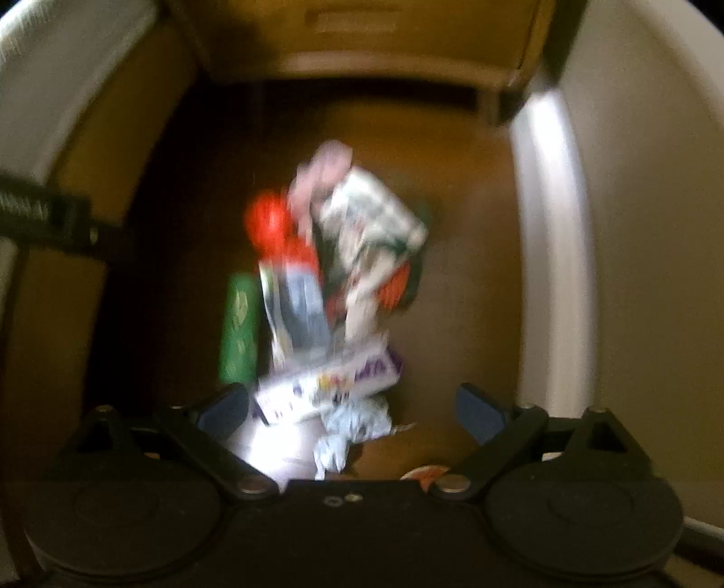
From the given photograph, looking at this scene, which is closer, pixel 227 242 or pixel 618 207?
pixel 618 207

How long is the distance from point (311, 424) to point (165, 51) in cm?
57.0

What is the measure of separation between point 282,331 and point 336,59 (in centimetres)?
39.9

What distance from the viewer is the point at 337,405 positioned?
39.9 cm

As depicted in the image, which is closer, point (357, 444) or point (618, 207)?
point (618, 207)

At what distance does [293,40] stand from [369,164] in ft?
0.80

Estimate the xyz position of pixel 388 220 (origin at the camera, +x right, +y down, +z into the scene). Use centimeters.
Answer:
(4.1, -11.8, 43.1)

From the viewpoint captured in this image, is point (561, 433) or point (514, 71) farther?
point (514, 71)

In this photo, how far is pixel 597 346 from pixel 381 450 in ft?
1.03

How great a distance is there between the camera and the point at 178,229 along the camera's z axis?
54.2 cm

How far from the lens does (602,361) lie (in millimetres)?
316

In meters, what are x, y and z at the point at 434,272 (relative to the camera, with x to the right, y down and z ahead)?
(0.111, -0.054, 0.474)

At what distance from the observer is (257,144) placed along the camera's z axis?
0.56 meters

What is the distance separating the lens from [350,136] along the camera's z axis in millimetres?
540

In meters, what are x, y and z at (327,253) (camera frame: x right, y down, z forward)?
(-0.038, -0.072, 0.427)

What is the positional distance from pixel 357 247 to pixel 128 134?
1.118 feet

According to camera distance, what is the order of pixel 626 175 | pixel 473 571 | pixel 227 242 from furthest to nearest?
pixel 227 242, pixel 626 175, pixel 473 571

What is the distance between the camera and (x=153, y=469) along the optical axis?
54 mm

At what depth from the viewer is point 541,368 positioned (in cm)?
39.9

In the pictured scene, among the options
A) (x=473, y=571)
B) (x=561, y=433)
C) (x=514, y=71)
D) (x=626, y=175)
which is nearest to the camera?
(x=473, y=571)

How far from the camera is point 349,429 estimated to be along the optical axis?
1.338 feet

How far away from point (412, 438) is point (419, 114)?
1.789 feet

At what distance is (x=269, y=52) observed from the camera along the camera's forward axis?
15.08 inches
